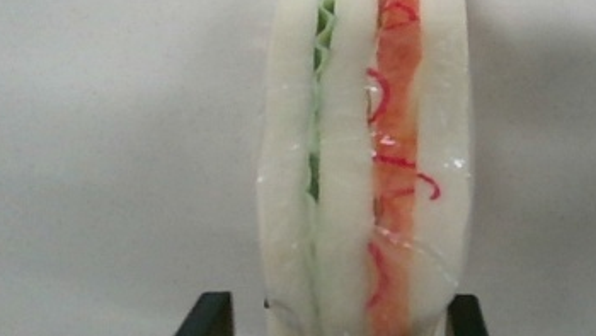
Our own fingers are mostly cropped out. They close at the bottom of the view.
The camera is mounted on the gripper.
| the sandwich from fingertips, gripper axes | Right 0.7cm, up 3.6cm, back 0.6cm. |
